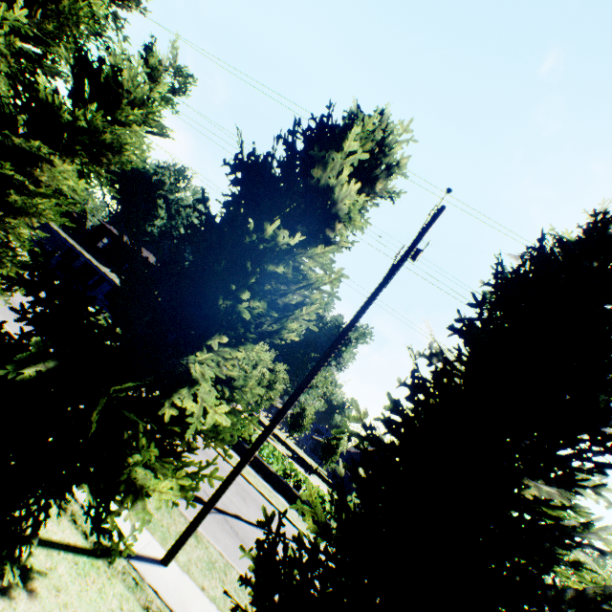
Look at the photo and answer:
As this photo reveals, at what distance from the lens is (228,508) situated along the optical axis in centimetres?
1168

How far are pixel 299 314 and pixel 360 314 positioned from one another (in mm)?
3315

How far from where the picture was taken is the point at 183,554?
7148 millimetres

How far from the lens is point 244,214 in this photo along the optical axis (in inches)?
234

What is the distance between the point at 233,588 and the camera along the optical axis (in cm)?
746

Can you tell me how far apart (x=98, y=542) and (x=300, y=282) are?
16.8 feet

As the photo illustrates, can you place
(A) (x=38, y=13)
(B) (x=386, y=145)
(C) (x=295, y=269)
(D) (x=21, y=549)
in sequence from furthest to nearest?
(A) (x=38, y=13) → (B) (x=386, y=145) → (C) (x=295, y=269) → (D) (x=21, y=549)

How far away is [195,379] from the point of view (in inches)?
196

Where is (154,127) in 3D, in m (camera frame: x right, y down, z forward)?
(-4.16, -4.89, 8.40)

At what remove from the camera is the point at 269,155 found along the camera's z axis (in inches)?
239

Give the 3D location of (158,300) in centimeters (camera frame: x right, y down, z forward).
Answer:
(-250, -9, 519)

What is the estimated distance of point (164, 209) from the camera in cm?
5497

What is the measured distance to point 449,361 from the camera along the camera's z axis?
5746 mm

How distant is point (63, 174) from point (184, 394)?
20.4ft

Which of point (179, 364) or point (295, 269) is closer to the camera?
point (179, 364)

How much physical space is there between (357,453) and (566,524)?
63528 millimetres

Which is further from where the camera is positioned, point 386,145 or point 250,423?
point 386,145

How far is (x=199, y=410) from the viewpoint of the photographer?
4.39 meters

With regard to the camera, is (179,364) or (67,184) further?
(67,184)

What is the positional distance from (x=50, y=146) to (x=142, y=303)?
5006 mm

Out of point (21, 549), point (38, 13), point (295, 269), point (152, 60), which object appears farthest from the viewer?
point (38, 13)

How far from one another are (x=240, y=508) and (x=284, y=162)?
1316cm

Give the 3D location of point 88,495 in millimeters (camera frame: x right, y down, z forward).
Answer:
(-2473, 2158, 3479)
